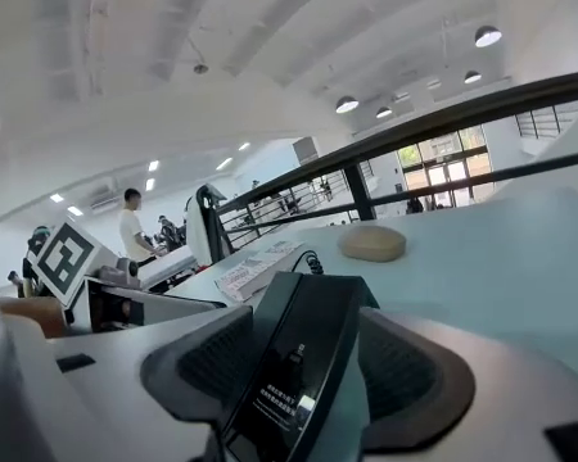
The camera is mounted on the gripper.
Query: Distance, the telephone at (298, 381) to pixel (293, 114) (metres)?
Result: 5.21
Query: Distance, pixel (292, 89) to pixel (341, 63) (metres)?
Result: 1.40
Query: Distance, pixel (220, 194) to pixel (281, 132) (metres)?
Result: 3.60
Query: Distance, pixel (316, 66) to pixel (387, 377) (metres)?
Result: 5.20
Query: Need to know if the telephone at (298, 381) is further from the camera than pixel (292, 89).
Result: No
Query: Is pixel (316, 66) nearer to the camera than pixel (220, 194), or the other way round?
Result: pixel (220, 194)
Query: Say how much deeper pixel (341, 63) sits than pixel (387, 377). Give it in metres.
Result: 3.46
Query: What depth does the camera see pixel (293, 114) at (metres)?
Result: 4.37
